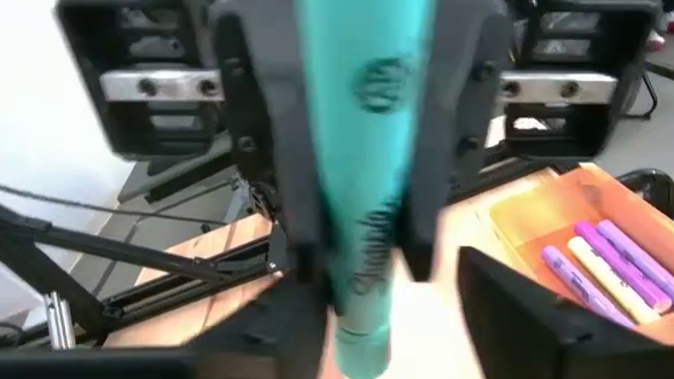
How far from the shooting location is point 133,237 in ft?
9.368

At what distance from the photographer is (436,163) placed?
0.082 metres

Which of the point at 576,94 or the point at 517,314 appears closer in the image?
the point at 517,314

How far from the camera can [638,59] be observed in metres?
0.123

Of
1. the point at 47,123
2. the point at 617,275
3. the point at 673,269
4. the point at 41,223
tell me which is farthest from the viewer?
the point at 47,123

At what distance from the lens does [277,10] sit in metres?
0.113

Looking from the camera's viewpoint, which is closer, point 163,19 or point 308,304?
point 308,304

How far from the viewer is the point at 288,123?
89 millimetres

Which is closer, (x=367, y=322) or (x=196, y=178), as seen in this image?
(x=367, y=322)

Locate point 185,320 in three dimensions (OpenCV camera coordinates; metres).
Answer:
(-0.226, 0.196, 0.594)

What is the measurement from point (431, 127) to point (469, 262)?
34 millimetres

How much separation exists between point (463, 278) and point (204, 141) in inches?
4.39

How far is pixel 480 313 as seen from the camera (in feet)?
0.281

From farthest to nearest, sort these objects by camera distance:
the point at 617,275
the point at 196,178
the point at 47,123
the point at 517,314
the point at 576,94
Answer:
the point at 47,123
the point at 196,178
the point at 617,275
the point at 576,94
the point at 517,314

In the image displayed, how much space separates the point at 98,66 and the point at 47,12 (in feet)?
11.321

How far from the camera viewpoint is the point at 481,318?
85 mm

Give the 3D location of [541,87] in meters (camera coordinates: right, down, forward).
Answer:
(0.072, -0.036, 0.133)

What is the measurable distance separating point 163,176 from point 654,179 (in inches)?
37.50

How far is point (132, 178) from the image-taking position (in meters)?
1.027

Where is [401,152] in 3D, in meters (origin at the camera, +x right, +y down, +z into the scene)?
(0.012, -0.007, 0.070)

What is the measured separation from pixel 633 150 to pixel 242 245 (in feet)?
5.749

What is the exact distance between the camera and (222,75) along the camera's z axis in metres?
0.121
